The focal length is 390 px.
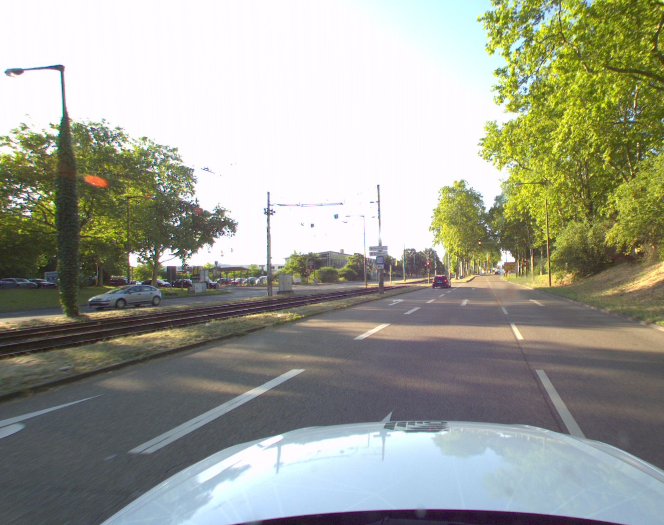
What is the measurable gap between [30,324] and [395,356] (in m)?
14.3

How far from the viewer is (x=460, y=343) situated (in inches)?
317

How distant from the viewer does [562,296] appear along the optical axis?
69.1 ft

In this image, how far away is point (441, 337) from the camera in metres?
8.81

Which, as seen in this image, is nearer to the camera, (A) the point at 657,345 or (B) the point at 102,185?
(A) the point at 657,345

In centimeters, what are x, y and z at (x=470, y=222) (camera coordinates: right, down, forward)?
(2689, -773, 7111)

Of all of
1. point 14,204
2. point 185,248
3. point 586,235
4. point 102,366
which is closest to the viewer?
point 102,366

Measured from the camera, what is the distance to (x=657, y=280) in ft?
54.0

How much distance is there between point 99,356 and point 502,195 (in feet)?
241

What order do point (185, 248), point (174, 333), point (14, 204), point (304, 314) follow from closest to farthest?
point (174, 333)
point (304, 314)
point (14, 204)
point (185, 248)

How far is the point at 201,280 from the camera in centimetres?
5401

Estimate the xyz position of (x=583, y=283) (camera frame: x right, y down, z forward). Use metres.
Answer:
(20.04, 1.62, 27.48)

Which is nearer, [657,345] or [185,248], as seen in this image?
[657,345]

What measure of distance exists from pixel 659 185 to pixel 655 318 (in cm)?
817

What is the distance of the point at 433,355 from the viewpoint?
274 inches

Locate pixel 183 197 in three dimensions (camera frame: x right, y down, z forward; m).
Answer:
(-21.00, -9.51, 63.61)

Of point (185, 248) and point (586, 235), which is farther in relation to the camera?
point (185, 248)

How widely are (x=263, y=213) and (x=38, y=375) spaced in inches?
1012

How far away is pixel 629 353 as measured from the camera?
6062mm

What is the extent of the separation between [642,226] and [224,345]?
1738 centimetres

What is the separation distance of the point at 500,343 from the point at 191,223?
165 feet

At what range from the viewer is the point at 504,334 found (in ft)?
29.6

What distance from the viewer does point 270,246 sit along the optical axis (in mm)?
32002
